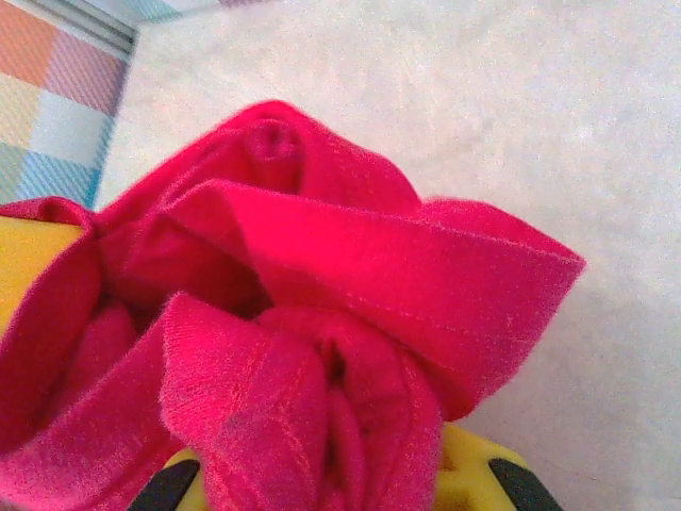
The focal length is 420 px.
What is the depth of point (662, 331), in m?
0.205
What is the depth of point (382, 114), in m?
0.320
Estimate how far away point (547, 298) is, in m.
0.078
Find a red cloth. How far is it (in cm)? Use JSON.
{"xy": [263, 231], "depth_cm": 8.8}
